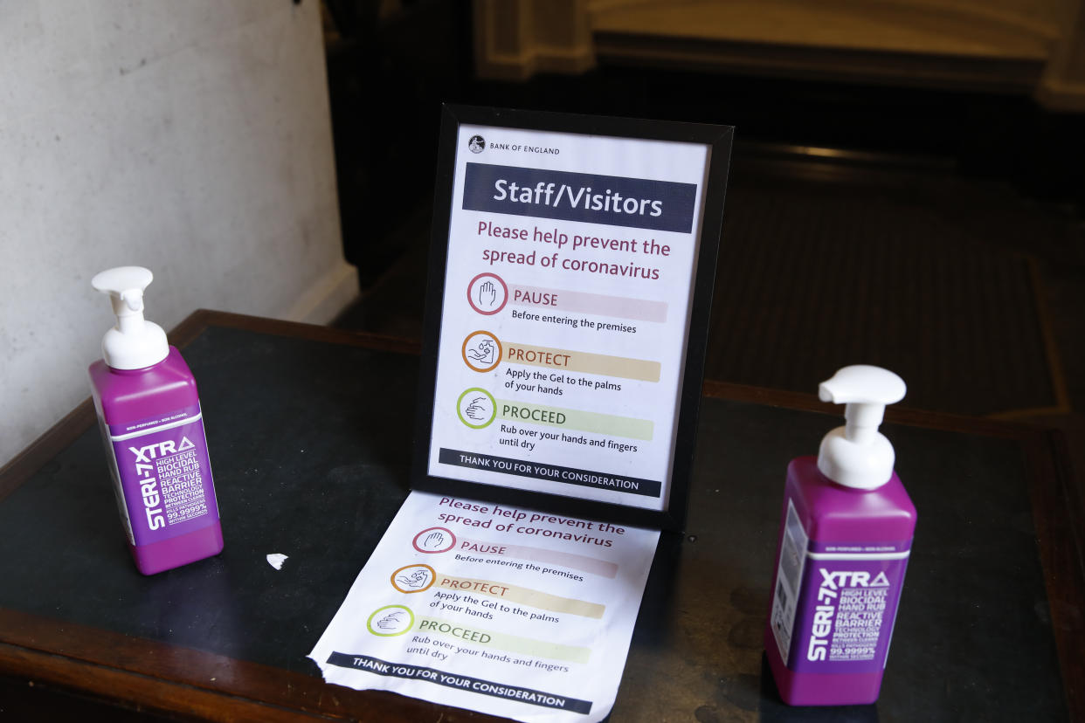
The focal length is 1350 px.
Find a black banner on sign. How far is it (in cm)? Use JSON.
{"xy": [460, 683], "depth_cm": 91.0}
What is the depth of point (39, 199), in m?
1.366
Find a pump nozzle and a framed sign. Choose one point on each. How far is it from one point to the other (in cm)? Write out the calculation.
Pump nozzle: at (860, 427), depth ≈ 84.7 cm
Framed sign: at (568, 311), depth ≈ 104.0 cm
Gap in the image plane ≈ 19.8 cm
Depth gap = 104.0 - 84.7 = 19.3 cm
Distance = √(gap in the image plane² + depth gap²) = √(19.8² + 19.3²) = 27.7 cm
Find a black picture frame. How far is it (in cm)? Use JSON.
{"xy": [694, 320], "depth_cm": 101.3}
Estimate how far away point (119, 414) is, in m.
0.935
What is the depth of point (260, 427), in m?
1.176
